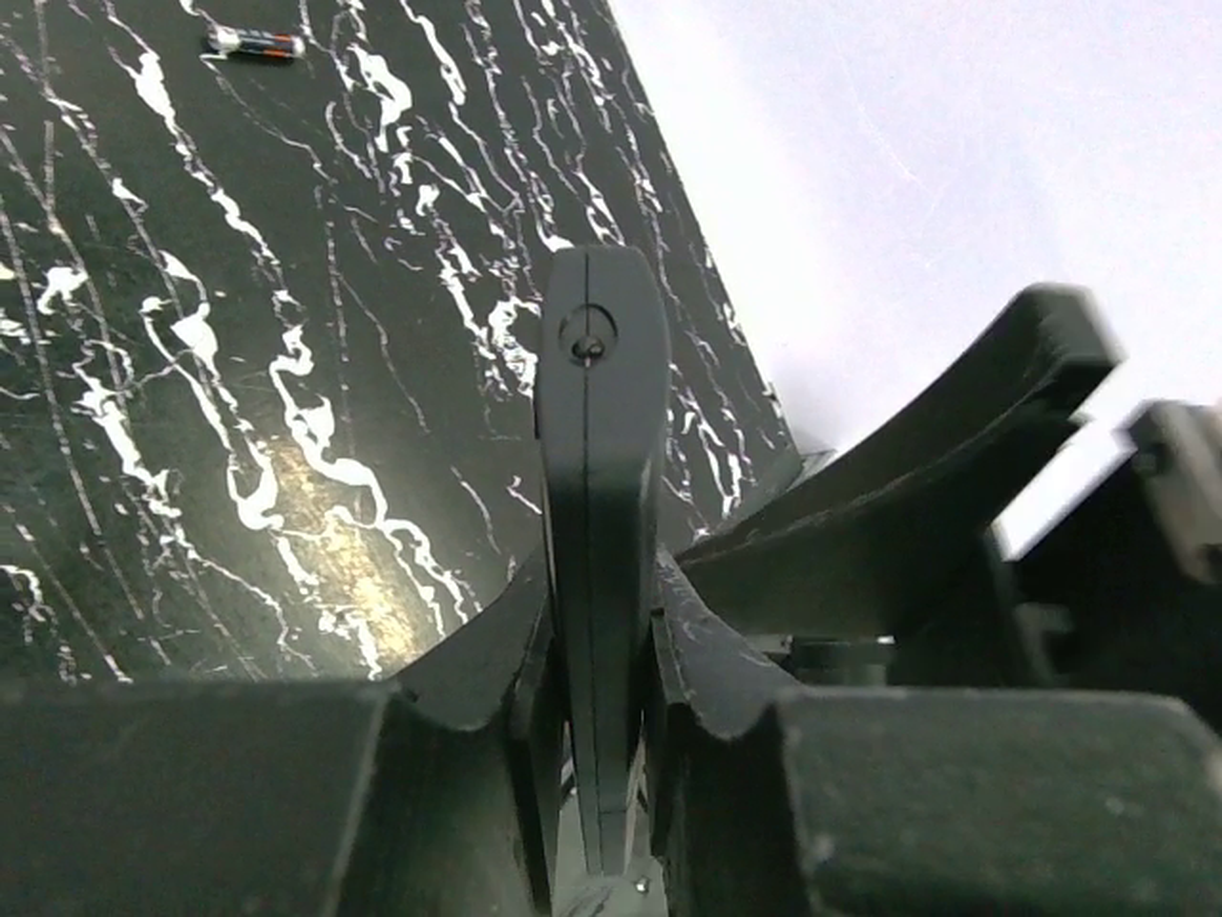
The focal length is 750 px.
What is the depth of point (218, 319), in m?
0.32
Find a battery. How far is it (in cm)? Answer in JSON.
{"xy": [226, 39], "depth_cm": 33.5}
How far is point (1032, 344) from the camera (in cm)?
13.2
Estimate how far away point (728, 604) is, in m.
0.18
